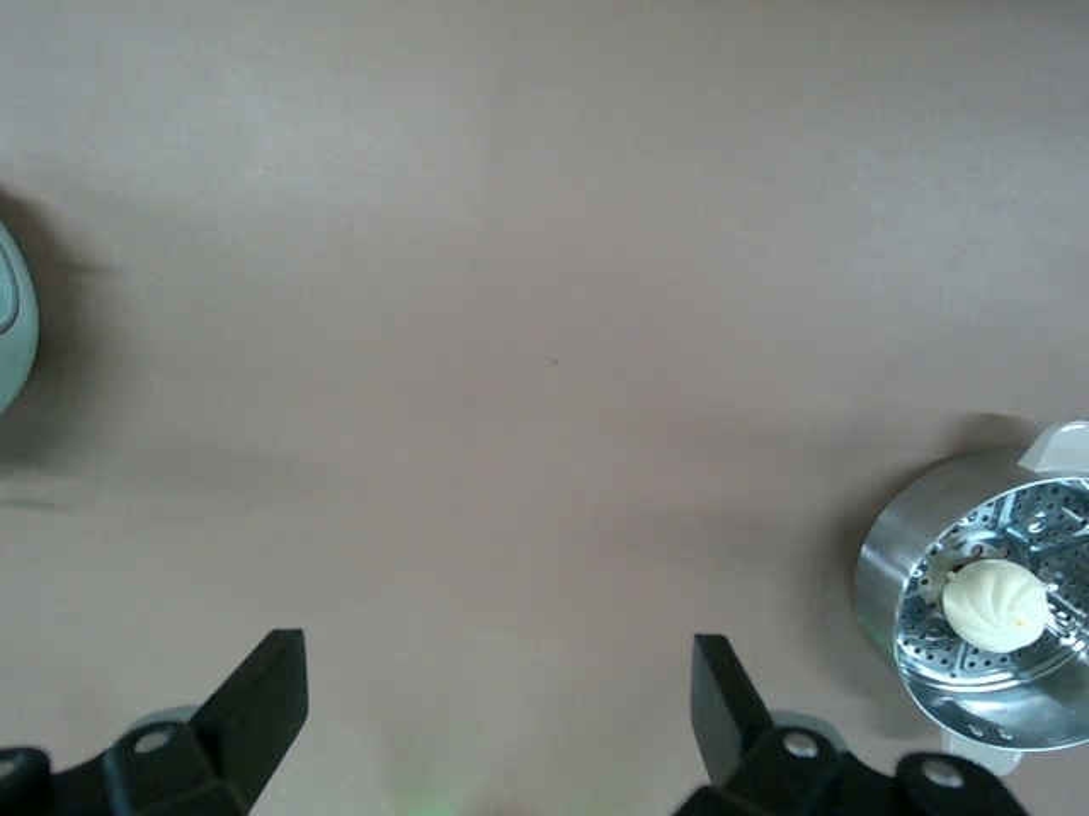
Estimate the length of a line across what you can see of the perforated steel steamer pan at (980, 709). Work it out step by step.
Real size: about 23.9 cm
Edge pixels: (972, 454), (972, 743)
Apparent size = 743 - 454 = 289 px
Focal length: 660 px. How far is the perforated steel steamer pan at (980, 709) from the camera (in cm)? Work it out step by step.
Distance = focal length * real size / apparent size = 660 * 23.9 / 289 = 54.6 cm
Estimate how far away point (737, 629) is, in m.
0.605
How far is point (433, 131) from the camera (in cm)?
50.7
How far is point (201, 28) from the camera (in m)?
0.494
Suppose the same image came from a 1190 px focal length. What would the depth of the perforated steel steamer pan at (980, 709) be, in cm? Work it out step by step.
Distance = focal length * real size / apparent size = 1190 * 23.9 / 289 = 98.4 cm
